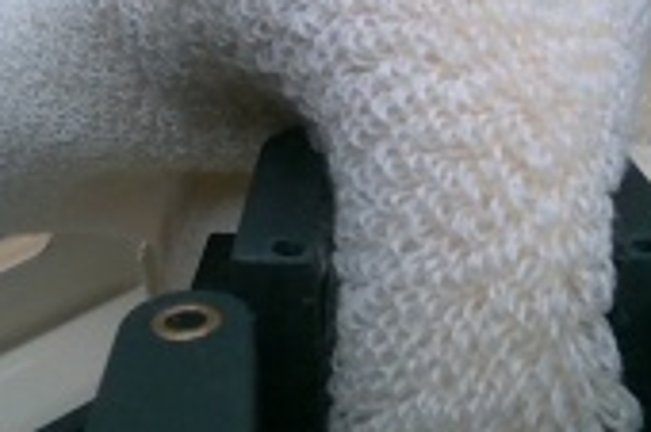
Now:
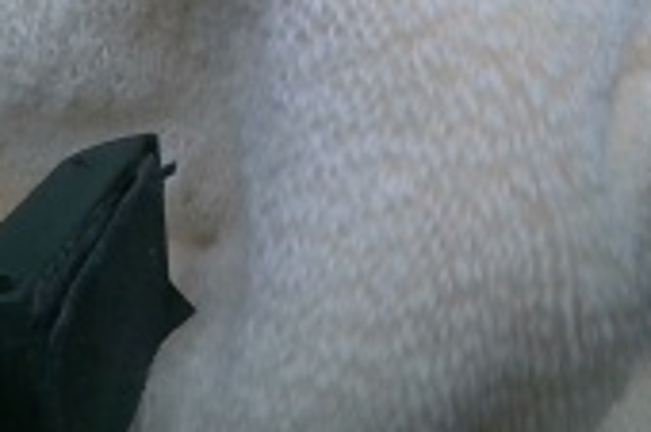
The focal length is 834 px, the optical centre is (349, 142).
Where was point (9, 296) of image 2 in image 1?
on the gripper
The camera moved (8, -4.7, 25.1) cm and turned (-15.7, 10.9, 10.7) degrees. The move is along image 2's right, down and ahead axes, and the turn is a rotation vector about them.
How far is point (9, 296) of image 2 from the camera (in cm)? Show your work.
Match in image 1: it moves with the camera, so can't triangulate
Depth ≈ 6.6 cm
